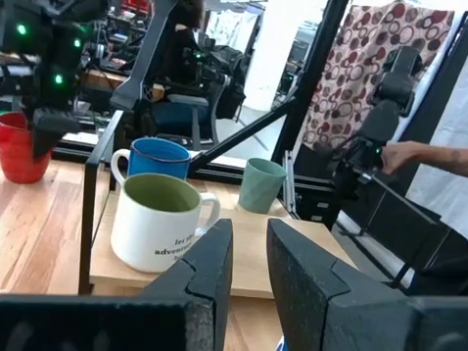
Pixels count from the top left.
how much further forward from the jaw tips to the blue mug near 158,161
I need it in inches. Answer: 12.2 inches
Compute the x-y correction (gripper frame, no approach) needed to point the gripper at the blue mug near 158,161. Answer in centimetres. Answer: 10.0 centimetres to the left; 6.8 centimetres down
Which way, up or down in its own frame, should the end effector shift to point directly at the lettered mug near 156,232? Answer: down
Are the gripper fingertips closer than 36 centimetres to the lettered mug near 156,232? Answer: yes
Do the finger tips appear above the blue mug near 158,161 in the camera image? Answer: no
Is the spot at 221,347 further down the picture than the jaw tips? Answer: yes
